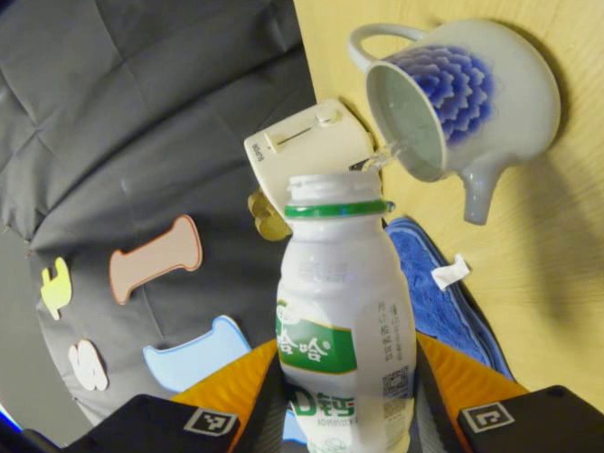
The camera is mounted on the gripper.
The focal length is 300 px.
> Check if the spot at (352,368) is closer to camera than the spot at (184,45). Answer in JSON.
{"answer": true}
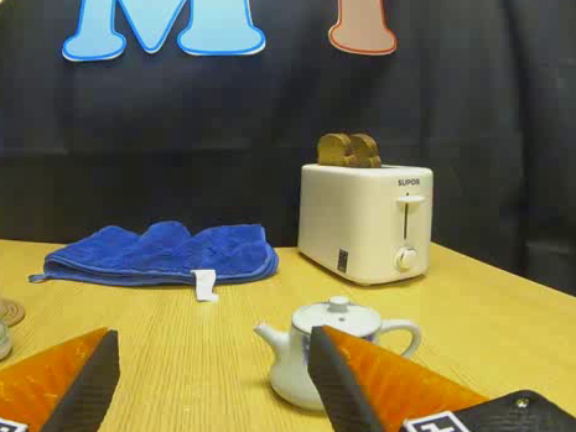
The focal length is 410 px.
> Check if the spot at (112,36) is closer to camera than the spot at (430,25). Answer in JSON.
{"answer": true}
